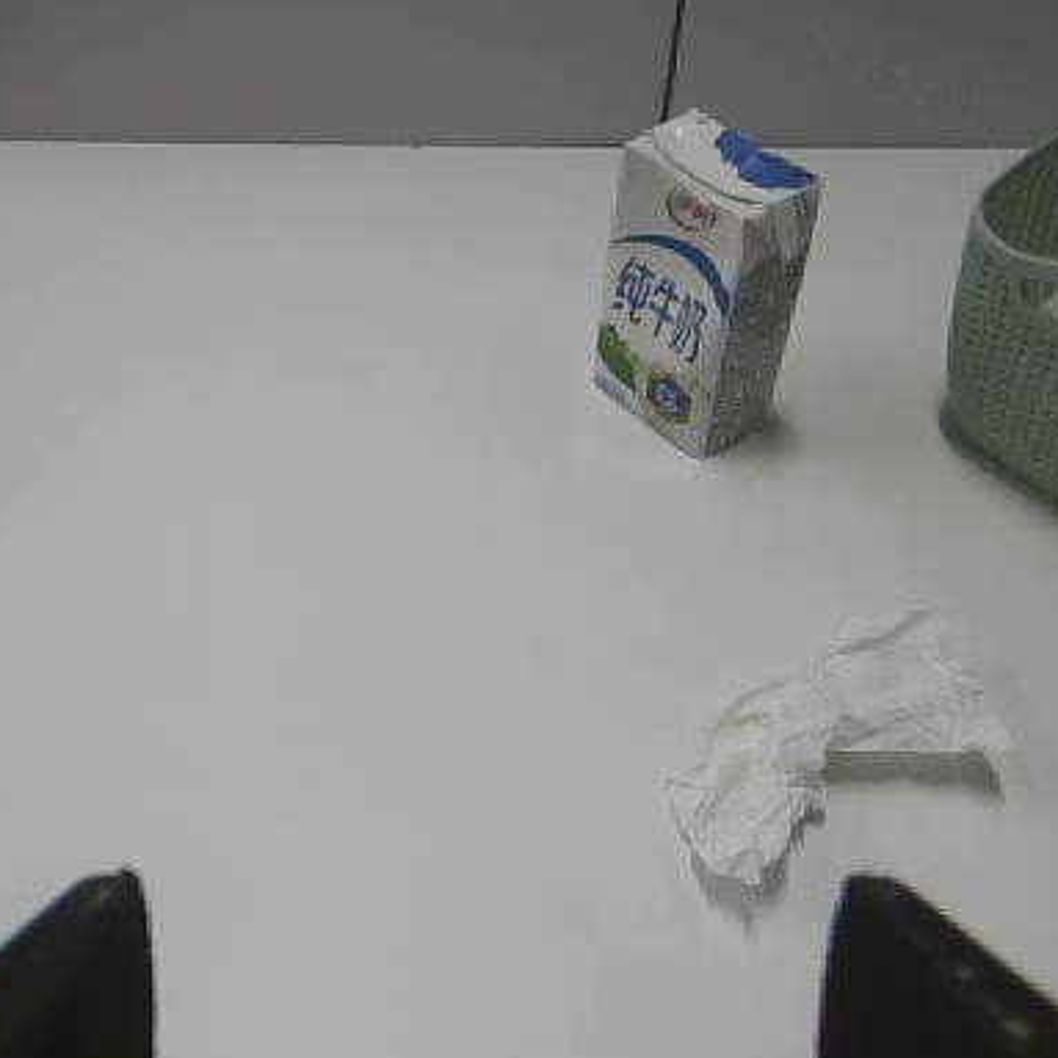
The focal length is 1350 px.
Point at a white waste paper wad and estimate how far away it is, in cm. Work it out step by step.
Position in the image: (885, 691)
Opposite edges: (678, 822), (962, 668)
Span in the image = √((962 − 678)² + (822 − 668)²) = 323 px
Physical span ≈ 10.6 cm
Distance from the camera = focal length × physical span ÷ span in the image = 1350 × 10.6 ÷ 323 = 44.3 cm
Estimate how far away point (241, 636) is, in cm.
46.9
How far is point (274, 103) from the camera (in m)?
0.69
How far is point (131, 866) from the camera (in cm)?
40.8
